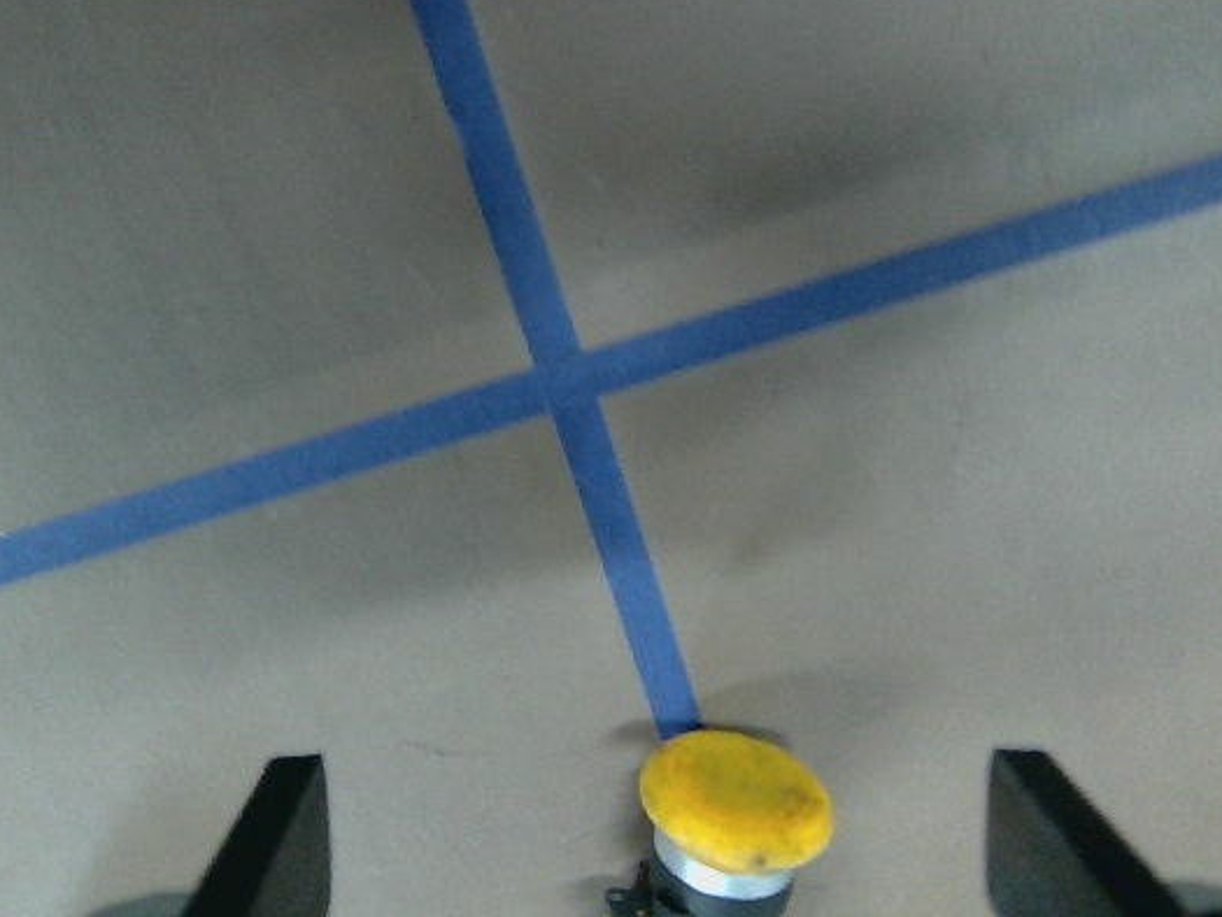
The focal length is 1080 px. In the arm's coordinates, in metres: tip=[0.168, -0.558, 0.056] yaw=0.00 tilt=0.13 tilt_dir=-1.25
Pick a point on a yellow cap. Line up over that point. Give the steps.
Yellow cap: pixel (727, 794)
Going straight down, the gripper lands at: (629, 599)
Offset right in the image ~ 0.016 m
Offset up in the image ~ -0.031 m
Image right, in the arm's axes = (cos(yaw), sin(yaw)) = (cos(0.00), sin(0.00)) = (1.000, 0.000)
Image up, in the arm's axes = (-sin(yaw), cos(yaw)) = (0.000, 1.000)
Move = offset right * image right + offset up * image up = 0.016 * (1.000, 0.000) + (-0.031) * (0.000, 1.000) = (0.016, -0.031) m
Target = tip + move = (0.168, -0.558) + (0.016, -0.031) = (0.184, -0.589) m
Distance to move = sqrt(0.016**2 + (-0.031)**2) = 0.035 m
Lined up already (within 0.02 m)? 0.035 >= 0.02, so no
